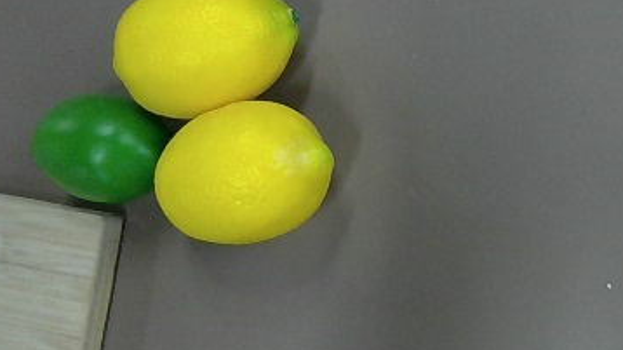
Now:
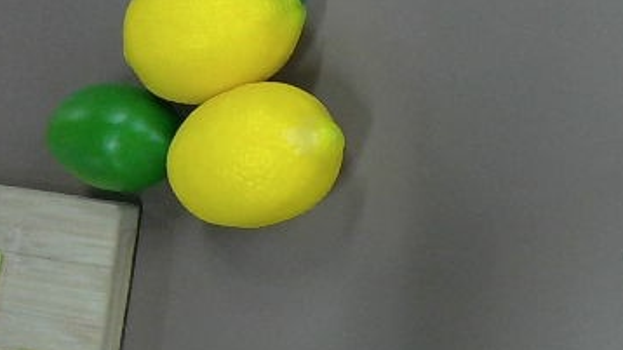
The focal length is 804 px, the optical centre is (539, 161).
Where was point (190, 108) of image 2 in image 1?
[179, 123]
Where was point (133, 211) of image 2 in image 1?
[116, 222]
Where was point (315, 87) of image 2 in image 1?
[305, 105]
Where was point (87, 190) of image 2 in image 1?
[71, 200]
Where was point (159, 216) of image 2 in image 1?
[143, 230]
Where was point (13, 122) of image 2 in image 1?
out of view
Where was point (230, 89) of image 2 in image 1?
[220, 106]
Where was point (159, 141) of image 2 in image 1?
[146, 155]
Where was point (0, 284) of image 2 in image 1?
out of view
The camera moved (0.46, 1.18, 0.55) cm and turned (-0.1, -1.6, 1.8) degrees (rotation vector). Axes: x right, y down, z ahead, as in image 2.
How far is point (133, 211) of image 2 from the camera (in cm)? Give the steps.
Same point in image 1: (116, 222)
Lens distortion: small
Without the rotation = (116, 222) rotated by (0.1, 1.6, -1.8) degrees = (146, 232)
Shift in y = 232 − 211 = 21 px
Pixels from centre = 232 − 161 = 71 px
Depth = (focal length × move down − pixels from centre × move ahead) / shift = (804 × 1.18 − 71 × 0.55) / 21 = (948.72 − 39.05) / 21 = 909.67 / 21 = 43.3 cm
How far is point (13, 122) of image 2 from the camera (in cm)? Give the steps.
Same point in image 1: out of view, so can't triangulate
Depth ≈ 45.7 cm
